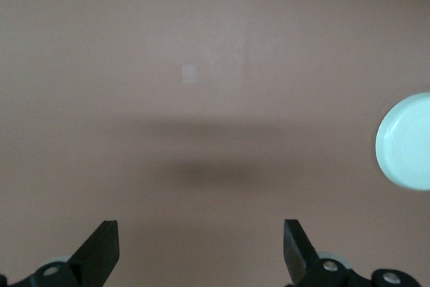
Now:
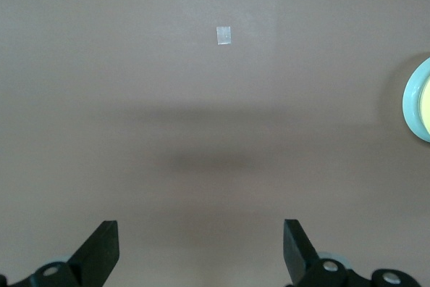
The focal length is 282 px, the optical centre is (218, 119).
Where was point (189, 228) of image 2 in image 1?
[149, 278]
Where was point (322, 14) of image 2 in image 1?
[288, 59]
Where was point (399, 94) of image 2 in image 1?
[369, 141]
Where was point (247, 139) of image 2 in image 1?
[211, 185]
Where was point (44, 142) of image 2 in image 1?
out of view
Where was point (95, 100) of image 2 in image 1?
[52, 140]
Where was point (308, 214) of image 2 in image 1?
[276, 265]
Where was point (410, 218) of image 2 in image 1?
hidden
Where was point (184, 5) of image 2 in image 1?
[147, 46]
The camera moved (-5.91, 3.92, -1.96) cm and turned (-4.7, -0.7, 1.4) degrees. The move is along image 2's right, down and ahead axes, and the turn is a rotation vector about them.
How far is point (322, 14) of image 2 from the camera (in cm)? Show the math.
Same point in image 1: (288, 59)
Lens distortion: small
With the camera's turn undone = (288, 59) rotated by (4.7, 0.7, -1.4) degrees = (291, 32)
Parallax in x = 291 - 322 = -31 px
Pixels from centre = 291 - 218 = 73 px
Depth = (focal length · move right - pixels from centre · move ahead) / parallax = (282 · (-5.91) - 73 · (-1.96)) / (-31) = (-1666.62 - (-143.08)) / (-31) = -1523.54 / (-31) = 49.1 cm
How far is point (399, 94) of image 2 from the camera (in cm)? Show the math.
Same point in image 1: (369, 141)
Lens distortion: small
With the camera's turn undone = (369, 141) rotated by (4.7, 0.7, -1.4) degrees = (373, 114)
Parallax in x = 373 - 399 = -26 px
Pixels from centre = 373 - 218 = 155 px
Depth = (focal length · move right - pixels from centre · move ahead) / parallax = (282 · (-5.91) - 155 · (-1.96)) / (-26) = (-1666.62 - (-303.8)) / (-26) = -1362.82 / (-26) = 52.4 cm
